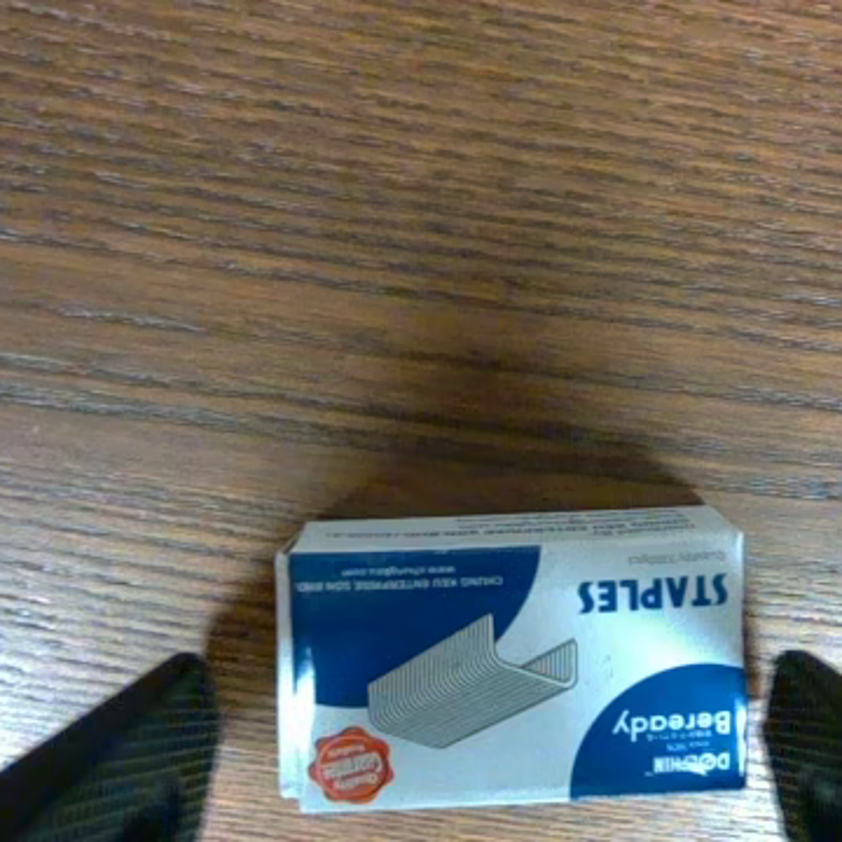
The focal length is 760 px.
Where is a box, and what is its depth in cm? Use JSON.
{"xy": [511, 644], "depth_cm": 8.3}
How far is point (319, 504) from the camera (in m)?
0.097
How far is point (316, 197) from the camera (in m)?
0.093
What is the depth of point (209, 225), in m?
0.093
